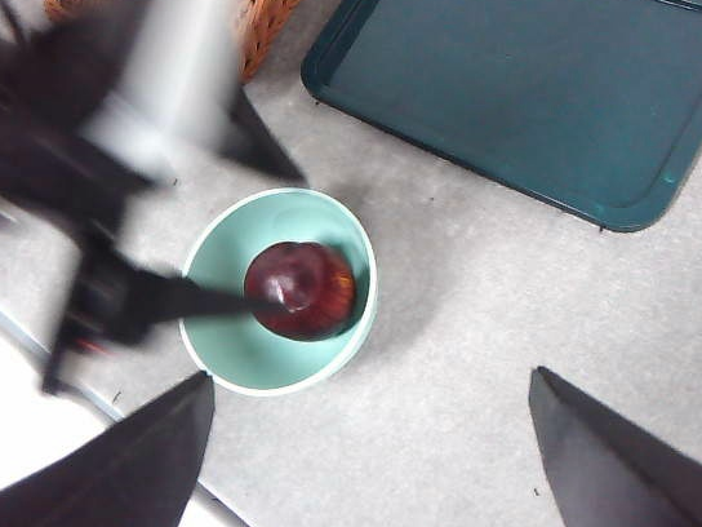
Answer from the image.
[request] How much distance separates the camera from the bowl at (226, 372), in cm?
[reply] Roughly 34.4 cm from the viewpoint.
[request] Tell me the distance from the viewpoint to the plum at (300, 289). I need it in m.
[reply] Approximately 0.319 m.
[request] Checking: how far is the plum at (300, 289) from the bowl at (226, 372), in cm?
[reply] Estimated: 7.1 cm.
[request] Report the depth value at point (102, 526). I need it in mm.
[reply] It's 83 mm away.
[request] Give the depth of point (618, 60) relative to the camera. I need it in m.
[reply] Close to 0.357 m.
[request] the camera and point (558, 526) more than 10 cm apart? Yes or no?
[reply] Yes.
